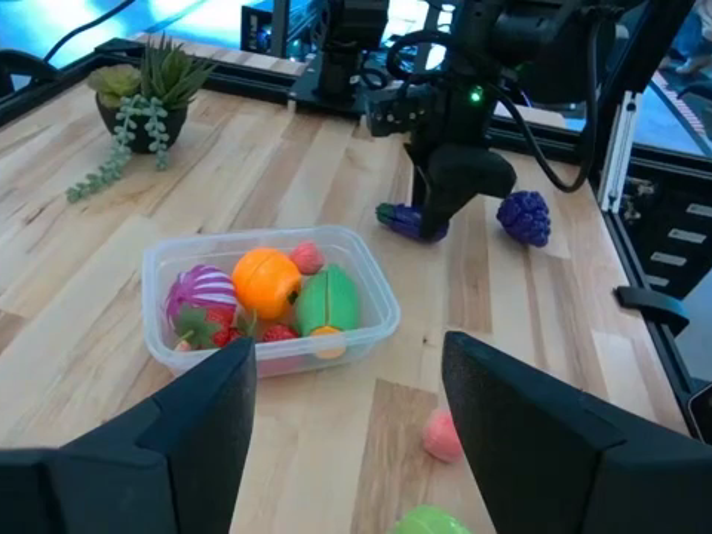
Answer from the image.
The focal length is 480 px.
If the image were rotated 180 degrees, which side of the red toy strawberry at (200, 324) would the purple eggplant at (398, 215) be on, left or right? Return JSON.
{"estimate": "left"}
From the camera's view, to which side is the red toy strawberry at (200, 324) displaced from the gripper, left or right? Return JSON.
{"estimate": "left"}
